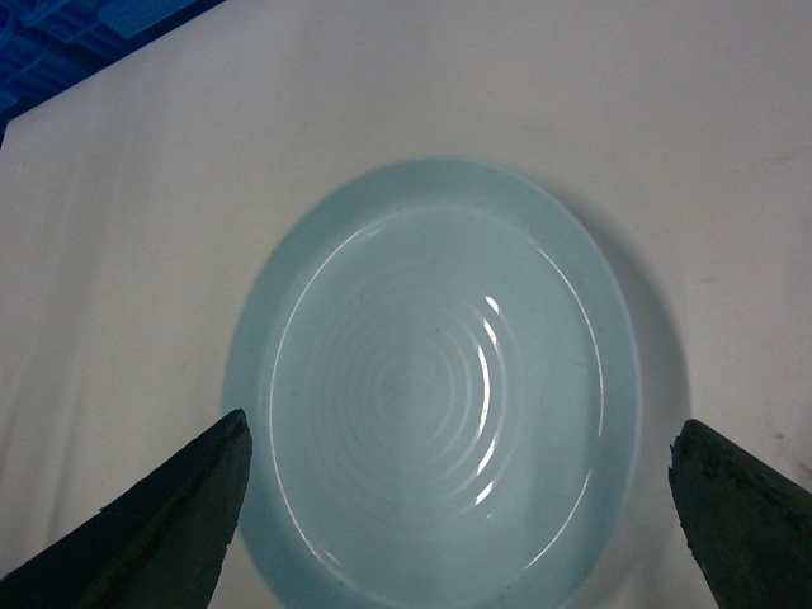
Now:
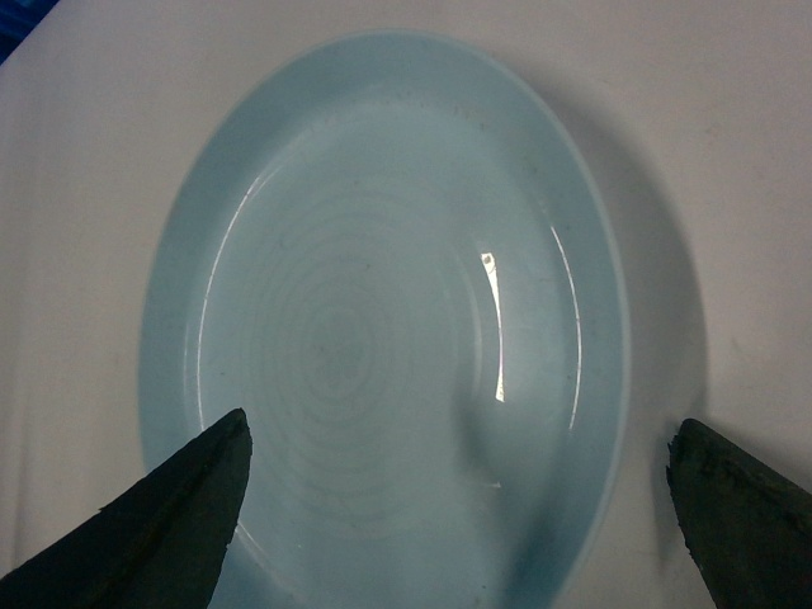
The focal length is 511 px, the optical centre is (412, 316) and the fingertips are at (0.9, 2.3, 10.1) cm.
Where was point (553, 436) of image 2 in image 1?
[573, 479]
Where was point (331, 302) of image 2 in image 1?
[402, 351]
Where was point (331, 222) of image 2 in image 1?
[409, 288]
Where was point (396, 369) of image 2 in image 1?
[452, 413]
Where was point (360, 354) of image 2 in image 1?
[424, 396]
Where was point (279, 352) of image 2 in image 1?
[351, 384]
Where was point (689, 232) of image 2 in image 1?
[686, 347]
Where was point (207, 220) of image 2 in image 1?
[297, 267]
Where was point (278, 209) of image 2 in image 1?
[361, 269]
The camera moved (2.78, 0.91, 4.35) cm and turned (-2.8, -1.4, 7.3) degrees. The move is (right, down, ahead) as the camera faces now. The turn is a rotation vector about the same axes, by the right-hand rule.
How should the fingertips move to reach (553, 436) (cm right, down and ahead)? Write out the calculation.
Same point in image 1: (573, 479)
Lens distortion: small
Corrected for the turn = (573, 479) rotated by (2.8, 1.4, -7.3) degrees = (602, 431)
Shift in x = 602 − 553 = 49 px
Pixels from centre = 602 − 412 = 190 px
Depth = (focal length × move right − pixels from centre × move ahead) ÷ shift = (511 × 2.78 − 190 × 4.35) ÷ 49 = (1420.58 − 826.5) ÷ 49 = 594.08 ÷ 49 = 12.1 cm
Right of the camera = (x − centre x) × depth ÷ focal length = (553 − 412) × 12.1 ÷ 511 = 3.3 cm
Down from the camera = (y − centre y) × depth ÷ focal length = (436 − 316) × 12.1 ÷ 511 = 2.8 cm
From the fingertips = (right, down, depth) − fingertips = (3.3, 2.8, 12.1) − (0.9, 2.3, 10.1) = (2.4, 0.5, 2.0) cm
If I closed now, would that point be between the fingertips? maybe
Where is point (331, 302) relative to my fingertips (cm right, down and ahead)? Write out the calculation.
Same point in image 1: (402, 351)
Lens distortion: small
Corrected for the turn = (402, 351) rotated by (2.8, 1.4, -7.3) degrees = (417, 326)
Shift in x = 417 − 331 = 86 px
Pixels from centre = 417 − 412 = 5 px
Depth = (focal length × move right − pixels from centre × move ahead) ÷ shift = (511 × 2.78 − 5 × 4.35) ÷ 86 = (1420.58 − 21.75) ÷ 86 = 1398.83 ÷ 86 = 16.3 cm
Right of the camera = (x − centre x) × depth ÷ focal length = (331 − 412) × 16.3 ÷ 511 = -2.6 cm
Down from the camera = (y − centre y) × depth ÷ focal length = (302 − 316) × 16.3 ÷ 511 = -0.4 cm
From the fingertips = (right, down, depth) − fingertips = (-2.6, -0.4, 16.3) − (0.9, 2.3, 10.1) = (-3.5, -2.7, 6.2) cm
If I closed now, would that point be between the fingertips? no
